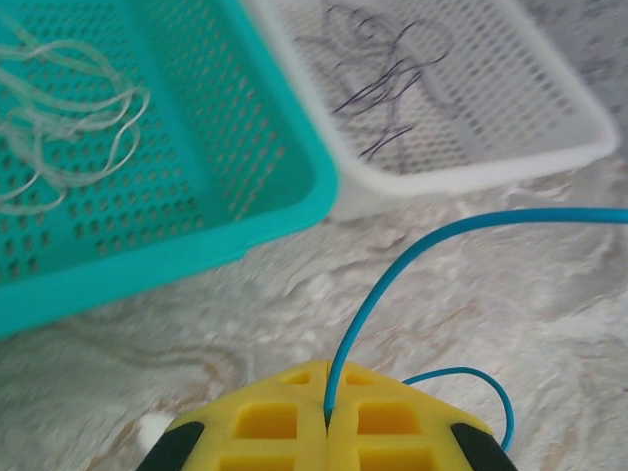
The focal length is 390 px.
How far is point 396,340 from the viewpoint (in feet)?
0.917

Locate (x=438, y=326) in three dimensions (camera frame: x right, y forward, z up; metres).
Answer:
(0.094, 0.296, -0.069)

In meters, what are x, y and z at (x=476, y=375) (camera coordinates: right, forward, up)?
(0.119, 0.285, -0.103)

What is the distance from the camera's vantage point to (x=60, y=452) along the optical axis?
0.196 m

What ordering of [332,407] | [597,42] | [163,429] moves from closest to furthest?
[332,407]
[163,429]
[597,42]

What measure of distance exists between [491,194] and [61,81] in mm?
384

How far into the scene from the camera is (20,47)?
0.974 feet

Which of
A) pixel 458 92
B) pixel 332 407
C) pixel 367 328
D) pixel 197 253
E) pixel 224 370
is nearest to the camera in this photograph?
pixel 332 407

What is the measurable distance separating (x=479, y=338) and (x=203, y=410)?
28.0 cm

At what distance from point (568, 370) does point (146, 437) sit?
314 millimetres

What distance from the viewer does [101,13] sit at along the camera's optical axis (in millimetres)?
337

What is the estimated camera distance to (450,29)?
421mm

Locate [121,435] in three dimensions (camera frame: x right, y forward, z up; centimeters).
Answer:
(-10.1, 20.6, -10.5)

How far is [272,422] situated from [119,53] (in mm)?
348

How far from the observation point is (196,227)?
0.271 meters

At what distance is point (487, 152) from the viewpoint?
0.391 m

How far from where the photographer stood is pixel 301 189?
19.8 centimetres

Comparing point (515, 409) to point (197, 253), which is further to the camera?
point (515, 409)

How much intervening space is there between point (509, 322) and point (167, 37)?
353 millimetres

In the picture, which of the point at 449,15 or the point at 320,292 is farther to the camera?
the point at 449,15

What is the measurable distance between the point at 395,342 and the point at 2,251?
0.829 feet

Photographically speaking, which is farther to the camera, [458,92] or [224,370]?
[458,92]

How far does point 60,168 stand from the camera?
10.25 inches
